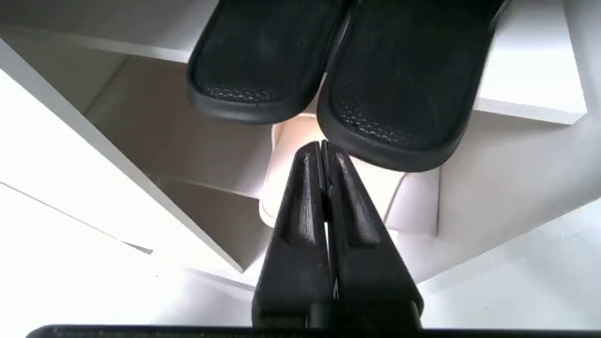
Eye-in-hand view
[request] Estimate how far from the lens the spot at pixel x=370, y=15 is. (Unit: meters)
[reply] Around 0.191 m.
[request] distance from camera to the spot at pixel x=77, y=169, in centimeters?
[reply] Around 30.3 cm.
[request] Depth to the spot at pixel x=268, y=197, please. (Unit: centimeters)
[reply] Around 39.3 cm.
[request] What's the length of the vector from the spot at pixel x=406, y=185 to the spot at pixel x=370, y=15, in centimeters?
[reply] Around 26.0 cm.
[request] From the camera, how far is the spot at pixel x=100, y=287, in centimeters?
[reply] Around 74.4 cm.
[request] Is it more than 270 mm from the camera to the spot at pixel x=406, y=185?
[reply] Yes.
